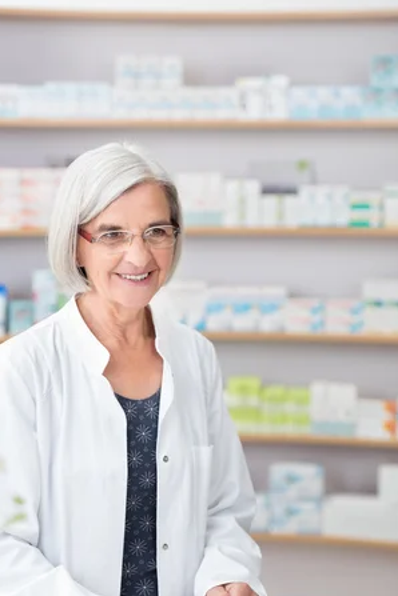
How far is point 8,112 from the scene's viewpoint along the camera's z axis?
13.1 feet

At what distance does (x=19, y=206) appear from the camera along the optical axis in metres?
4.03

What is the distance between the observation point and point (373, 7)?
4326 mm

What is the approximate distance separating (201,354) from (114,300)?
0.92 ft

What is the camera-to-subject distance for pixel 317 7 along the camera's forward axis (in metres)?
4.33

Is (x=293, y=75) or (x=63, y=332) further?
(x=293, y=75)

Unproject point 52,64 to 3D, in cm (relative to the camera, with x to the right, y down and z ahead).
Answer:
(-71, -113, 433)

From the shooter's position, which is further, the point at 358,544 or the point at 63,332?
the point at 358,544

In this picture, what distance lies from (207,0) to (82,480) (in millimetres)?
3118

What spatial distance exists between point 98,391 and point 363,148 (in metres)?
2.82

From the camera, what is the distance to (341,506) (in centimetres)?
416

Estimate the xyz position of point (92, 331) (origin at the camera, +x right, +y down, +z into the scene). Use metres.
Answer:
(-0.24, 0.07, 2.00)

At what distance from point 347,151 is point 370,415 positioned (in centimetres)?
126

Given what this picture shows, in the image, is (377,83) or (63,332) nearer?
(63,332)

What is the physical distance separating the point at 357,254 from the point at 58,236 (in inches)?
106

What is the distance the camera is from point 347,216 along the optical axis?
4.08m

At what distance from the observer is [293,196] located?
4082 mm

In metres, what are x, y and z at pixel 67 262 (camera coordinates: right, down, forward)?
(-0.28, -0.08, 1.92)

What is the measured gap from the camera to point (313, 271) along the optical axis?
439cm

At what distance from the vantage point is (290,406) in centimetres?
415

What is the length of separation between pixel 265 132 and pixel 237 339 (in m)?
1.01
